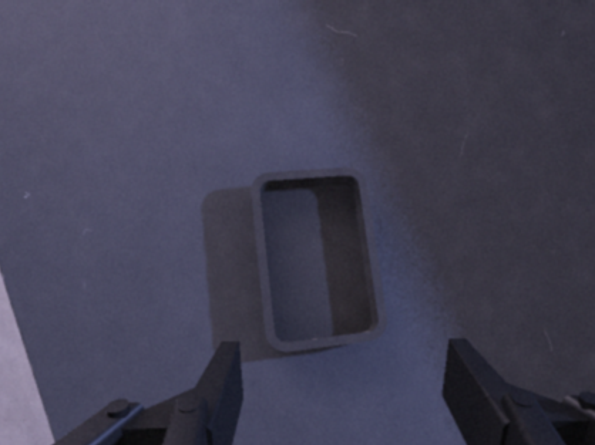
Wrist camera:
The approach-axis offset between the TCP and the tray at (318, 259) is 0.118m.
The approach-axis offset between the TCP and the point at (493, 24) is 0.214m.
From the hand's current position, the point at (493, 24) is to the right.
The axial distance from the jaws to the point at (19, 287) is 0.098m.
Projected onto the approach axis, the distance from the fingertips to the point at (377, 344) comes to 0.100m.
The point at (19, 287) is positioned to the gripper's left.
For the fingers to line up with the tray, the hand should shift 0.005m to the left.
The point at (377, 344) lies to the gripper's right.
